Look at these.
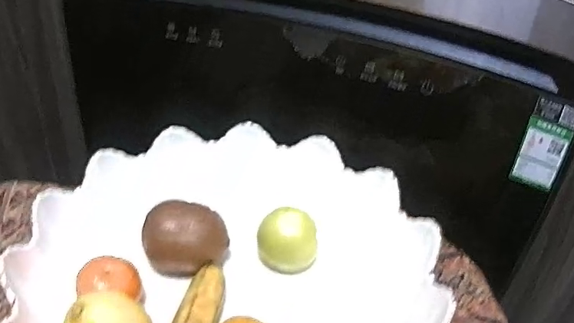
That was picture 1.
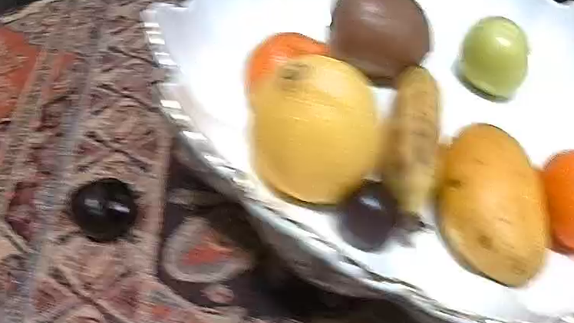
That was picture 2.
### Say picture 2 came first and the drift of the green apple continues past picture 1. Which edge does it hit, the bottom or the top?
the bottom

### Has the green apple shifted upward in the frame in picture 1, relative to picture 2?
no

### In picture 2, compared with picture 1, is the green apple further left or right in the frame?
right

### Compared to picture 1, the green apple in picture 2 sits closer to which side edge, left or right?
right

